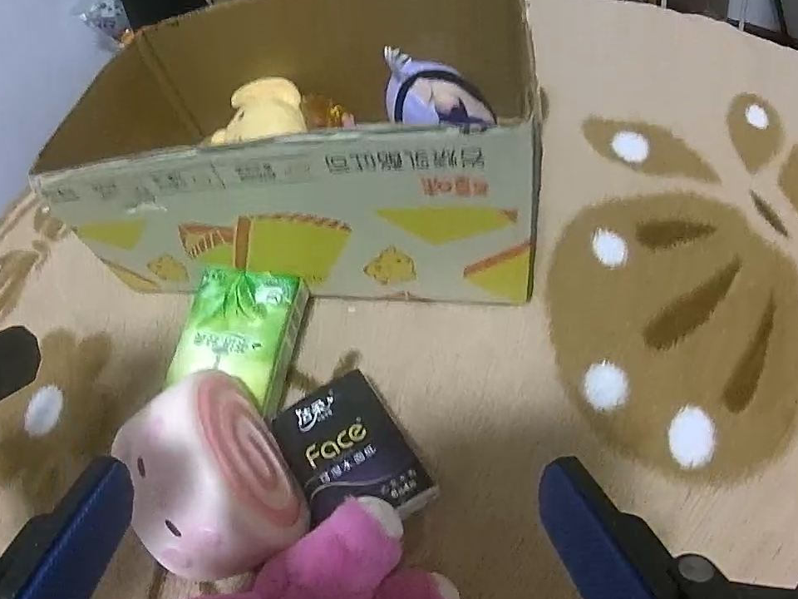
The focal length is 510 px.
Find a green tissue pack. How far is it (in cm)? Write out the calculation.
Position in the image: (243, 325)
Endpoints: (188, 317), (292, 351)
Size in pixels = sqrt((292 - 188)^2 + (351 - 317)^2) = 109 px
True size ≈ 5.5 cm
Distance from the camera = focal length * true size / size in pixels = 510 * 5.5 / 109 = 25.7 cm
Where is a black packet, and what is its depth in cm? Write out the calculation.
Position in the image: (339, 438)
Endpoints: (302, 490), (399, 429)
Size in pixels = sqrt((399 - 302)^2 + (490 - 429)^2) = 115 px
True size ≈ 4.6 cm
Distance from the camera = focal length * true size / size in pixels = 510 * 4.6 / 115 = 20.4 cm
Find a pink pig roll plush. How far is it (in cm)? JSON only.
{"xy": [219, 502], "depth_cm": 17.0}
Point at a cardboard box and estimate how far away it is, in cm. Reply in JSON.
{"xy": [376, 209], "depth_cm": 20.0}
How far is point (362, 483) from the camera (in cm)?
19.2
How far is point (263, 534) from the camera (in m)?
0.17
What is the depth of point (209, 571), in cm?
17.9
